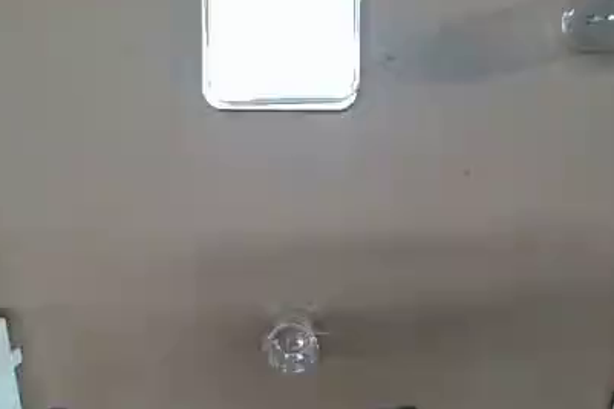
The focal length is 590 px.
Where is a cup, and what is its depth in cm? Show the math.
Pixel: (291, 345)
Edges: (291, 313), (291, 373)
Span in the image = 373 - 313 = 60 px
Actual span: about 6.4 cm
Depth = focal length * actual span / span in the image = 590 * 6.4 / 60 = 62.9 cm
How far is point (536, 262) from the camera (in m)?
0.601
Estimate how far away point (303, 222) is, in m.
0.608
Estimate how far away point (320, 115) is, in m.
0.588
